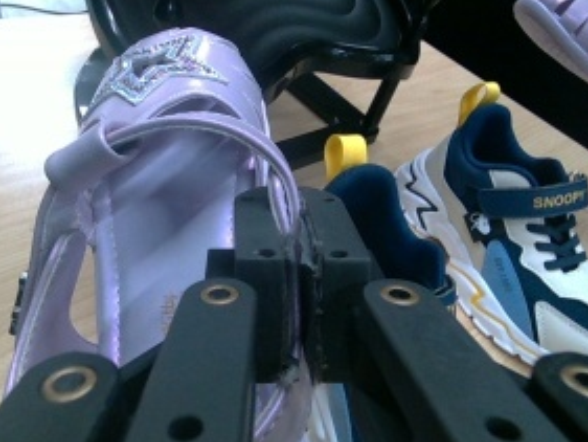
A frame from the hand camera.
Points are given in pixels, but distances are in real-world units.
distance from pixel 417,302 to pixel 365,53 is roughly 0.32 m
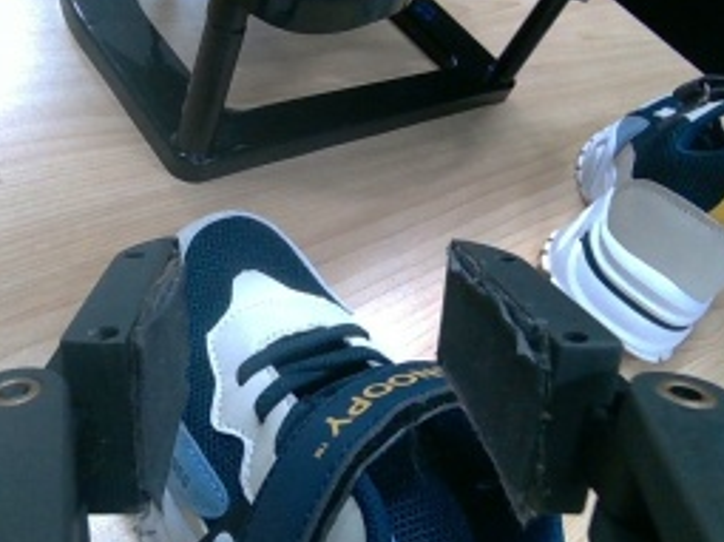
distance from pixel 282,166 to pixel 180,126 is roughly 0.06 m
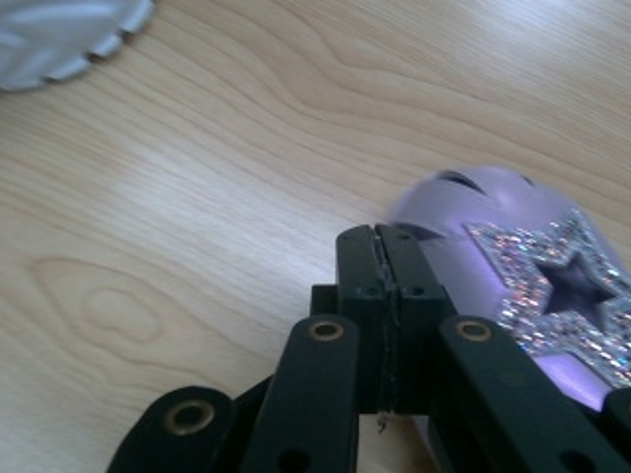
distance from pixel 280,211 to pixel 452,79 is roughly 0.09 m
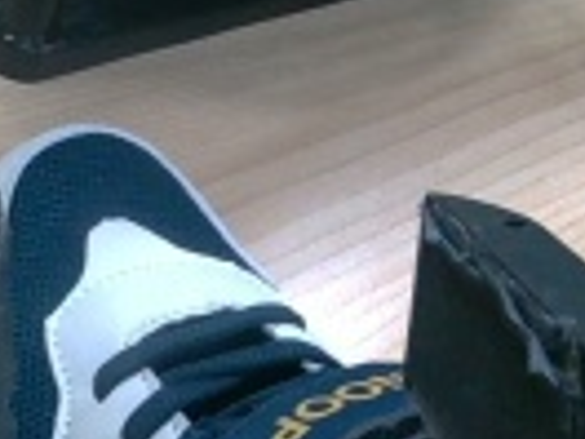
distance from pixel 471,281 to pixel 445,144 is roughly 0.25 m
